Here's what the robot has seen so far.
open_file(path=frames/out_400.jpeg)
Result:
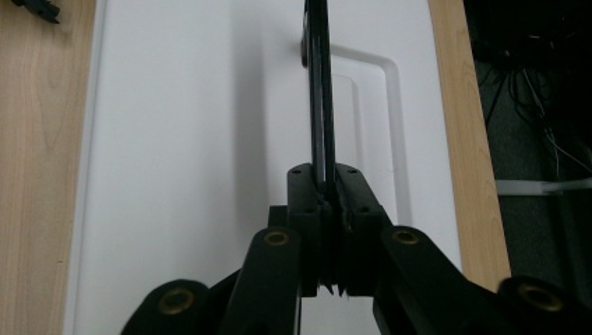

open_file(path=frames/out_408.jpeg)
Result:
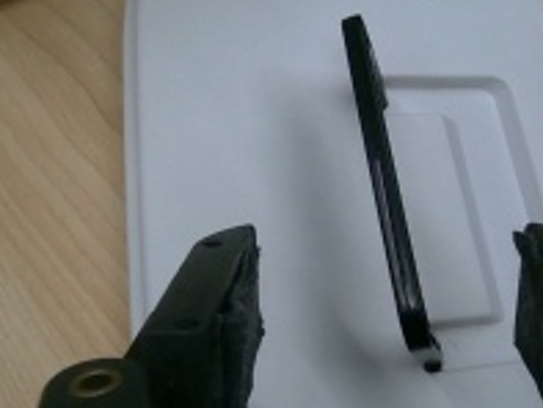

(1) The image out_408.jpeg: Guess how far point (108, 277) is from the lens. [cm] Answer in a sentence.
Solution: Point (108, 277) lies at roughly 20.8 centimeters from the camera.
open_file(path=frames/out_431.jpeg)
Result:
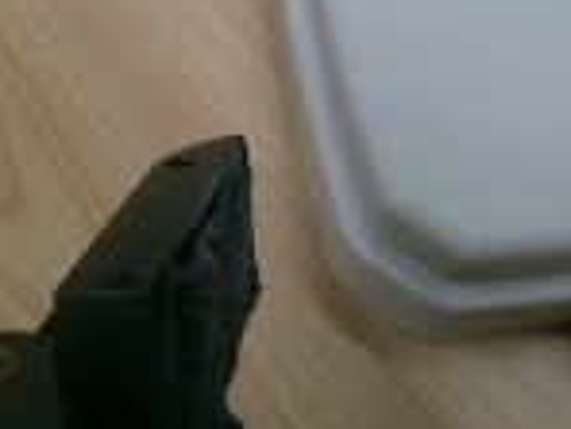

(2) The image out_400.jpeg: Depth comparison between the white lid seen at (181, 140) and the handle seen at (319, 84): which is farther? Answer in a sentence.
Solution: Comparing how far the white lid seen at (181, 140) and the handle seen at (319, 84) are from the camera, the farther is the white lid.
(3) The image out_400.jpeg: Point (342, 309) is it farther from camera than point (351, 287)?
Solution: yes
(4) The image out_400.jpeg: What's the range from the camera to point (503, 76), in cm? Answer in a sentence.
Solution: The range from the camera to point (503, 76) is 142.7 centimeters.
